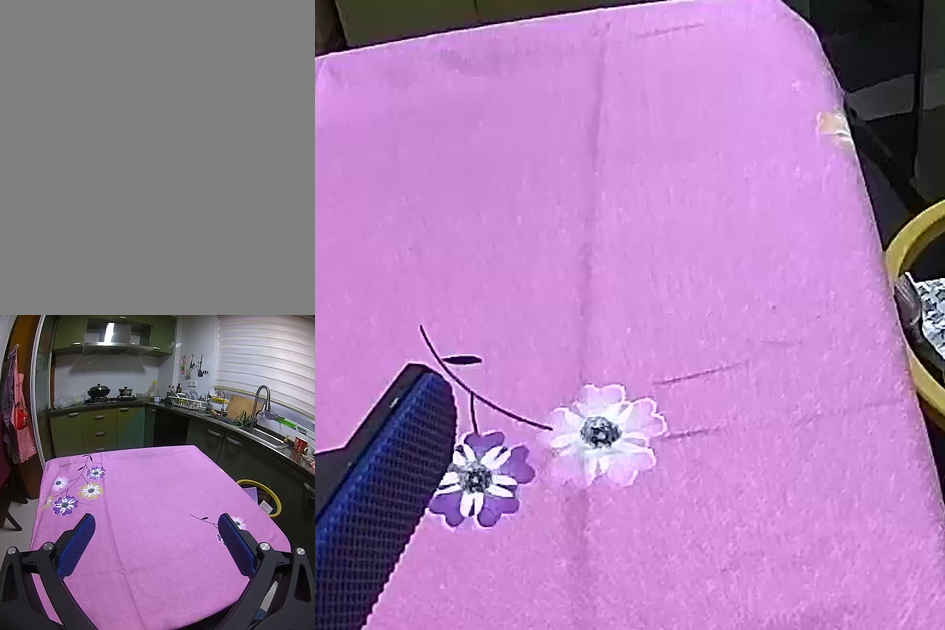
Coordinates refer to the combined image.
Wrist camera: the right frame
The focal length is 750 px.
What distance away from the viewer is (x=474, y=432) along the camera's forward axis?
324 millimetres

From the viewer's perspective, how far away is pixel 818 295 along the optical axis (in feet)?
1.147

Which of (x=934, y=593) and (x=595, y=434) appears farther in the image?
(x=595, y=434)

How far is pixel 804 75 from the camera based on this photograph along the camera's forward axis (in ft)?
1.648

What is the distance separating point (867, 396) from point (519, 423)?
0.149 m

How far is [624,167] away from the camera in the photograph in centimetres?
45.5

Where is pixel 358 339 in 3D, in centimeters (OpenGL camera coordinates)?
(-14.3, -1.7, -37.8)

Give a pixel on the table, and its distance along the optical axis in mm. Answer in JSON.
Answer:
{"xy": [574, 196], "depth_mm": 442}

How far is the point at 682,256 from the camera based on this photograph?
1.272ft

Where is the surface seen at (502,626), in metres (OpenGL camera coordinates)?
(-0.050, -0.115, -0.256)

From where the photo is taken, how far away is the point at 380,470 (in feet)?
0.313

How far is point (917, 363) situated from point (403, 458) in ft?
1.017

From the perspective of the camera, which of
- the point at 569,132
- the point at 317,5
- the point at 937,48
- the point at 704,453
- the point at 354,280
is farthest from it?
the point at 317,5

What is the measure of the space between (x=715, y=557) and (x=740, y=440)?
0.055 metres

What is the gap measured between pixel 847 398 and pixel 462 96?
39.3 centimetres

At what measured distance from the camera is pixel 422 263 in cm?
41.8

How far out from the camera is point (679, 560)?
10.46 inches

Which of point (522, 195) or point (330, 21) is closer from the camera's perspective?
point (522, 195)
